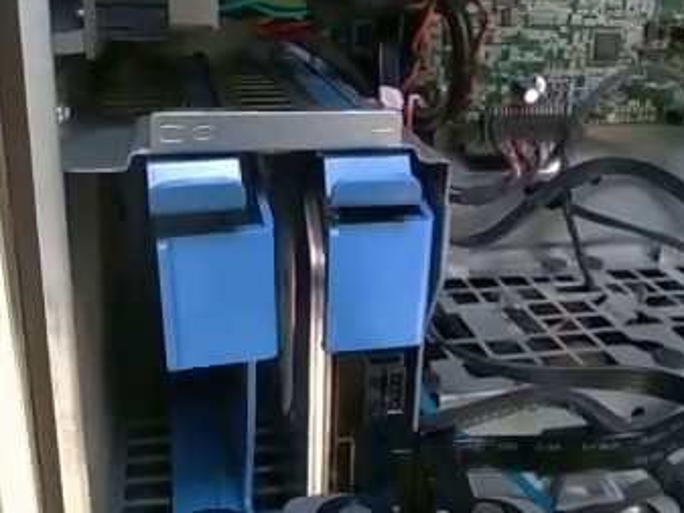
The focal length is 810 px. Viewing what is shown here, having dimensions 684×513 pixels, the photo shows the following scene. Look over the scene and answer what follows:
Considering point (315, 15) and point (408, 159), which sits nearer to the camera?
point (408, 159)

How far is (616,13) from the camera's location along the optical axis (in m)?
0.285

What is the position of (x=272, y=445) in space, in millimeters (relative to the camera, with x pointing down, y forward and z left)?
(47, 205, 17)

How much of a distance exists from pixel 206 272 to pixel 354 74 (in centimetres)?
10.6

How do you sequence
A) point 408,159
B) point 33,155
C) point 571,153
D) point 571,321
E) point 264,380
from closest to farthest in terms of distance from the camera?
point 33,155
point 408,159
point 264,380
point 571,321
point 571,153

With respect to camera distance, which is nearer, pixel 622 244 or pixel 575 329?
pixel 575 329

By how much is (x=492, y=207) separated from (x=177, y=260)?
0.185 metres

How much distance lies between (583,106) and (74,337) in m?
0.218

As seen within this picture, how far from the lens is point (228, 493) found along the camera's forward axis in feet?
0.722

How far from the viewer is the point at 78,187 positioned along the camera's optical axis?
13.1cm

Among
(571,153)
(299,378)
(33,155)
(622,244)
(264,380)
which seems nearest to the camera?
(33,155)

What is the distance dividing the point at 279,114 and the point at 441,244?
40 mm

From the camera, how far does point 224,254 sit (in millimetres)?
144

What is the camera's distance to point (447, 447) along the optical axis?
138 millimetres

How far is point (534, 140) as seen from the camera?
29.3 cm

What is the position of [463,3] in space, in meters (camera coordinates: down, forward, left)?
(-0.063, 0.198, -0.030)

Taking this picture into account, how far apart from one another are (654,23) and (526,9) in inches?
2.02

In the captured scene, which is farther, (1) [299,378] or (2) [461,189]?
(2) [461,189]

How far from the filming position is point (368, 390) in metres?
0.166

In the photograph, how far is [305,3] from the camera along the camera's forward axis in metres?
0.208

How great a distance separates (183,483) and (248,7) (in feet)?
0.427

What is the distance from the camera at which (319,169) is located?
145 millimetres

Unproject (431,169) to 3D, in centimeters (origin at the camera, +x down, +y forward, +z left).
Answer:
(-1.6, 14.8, -1.6)
